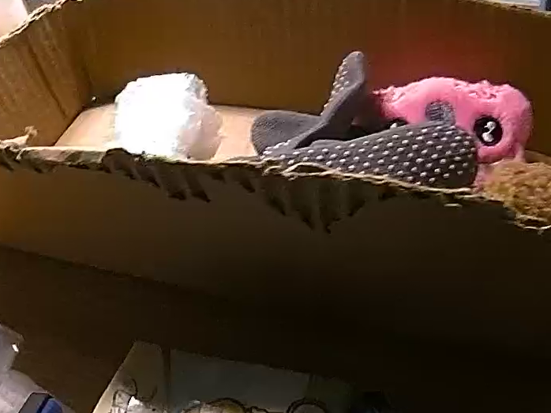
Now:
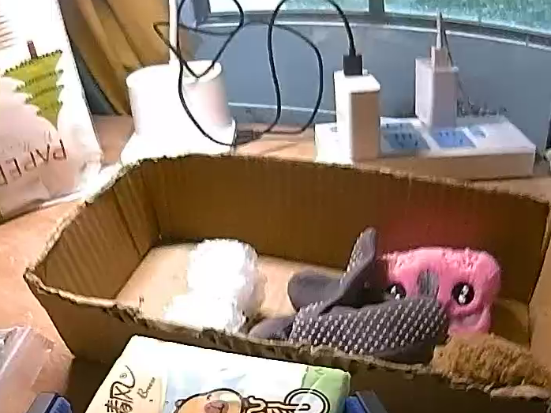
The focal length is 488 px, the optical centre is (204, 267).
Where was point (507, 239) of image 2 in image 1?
[533, 72]
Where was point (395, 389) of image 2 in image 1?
[427, 234]
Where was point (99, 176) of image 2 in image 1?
hidden
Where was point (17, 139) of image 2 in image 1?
out of view
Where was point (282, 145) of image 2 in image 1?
hidden
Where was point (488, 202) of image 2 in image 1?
[507, 23]
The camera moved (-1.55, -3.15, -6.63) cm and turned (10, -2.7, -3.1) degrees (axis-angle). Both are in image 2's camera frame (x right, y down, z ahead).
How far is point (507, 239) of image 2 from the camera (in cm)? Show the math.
In image 1: (533, 72)
Lens distortion: too large to triangulate
Estimated depth ≈ 23.3 cm
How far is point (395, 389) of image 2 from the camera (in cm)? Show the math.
In image 1: (427, 234)
Lens distortion: too large to triangulate
Estimated depth ≈ 16.3 cm
